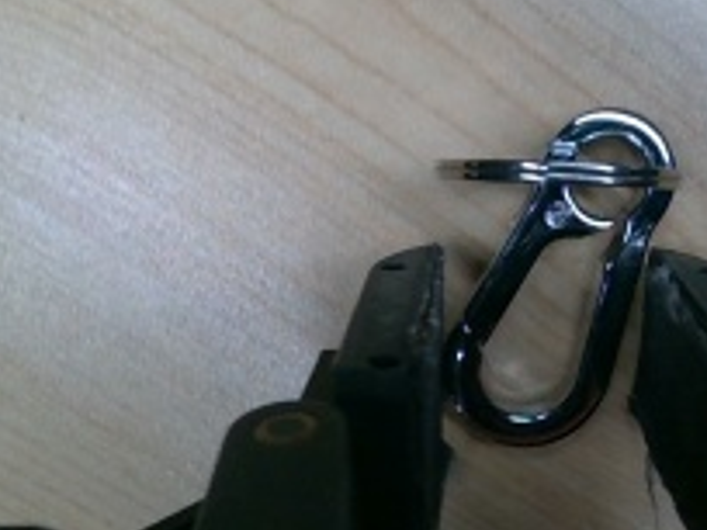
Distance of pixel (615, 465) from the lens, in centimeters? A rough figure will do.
11 centimeters, roughly.

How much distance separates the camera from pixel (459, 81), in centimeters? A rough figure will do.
It's roughly 10 centimeters from the lens.

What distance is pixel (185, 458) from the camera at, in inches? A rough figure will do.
Roughly 5 inches.

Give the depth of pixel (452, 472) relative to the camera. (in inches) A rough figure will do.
Roughly 4 inches.

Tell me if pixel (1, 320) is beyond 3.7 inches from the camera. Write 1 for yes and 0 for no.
1

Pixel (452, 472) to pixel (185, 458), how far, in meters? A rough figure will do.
Just about 0.04 meters.

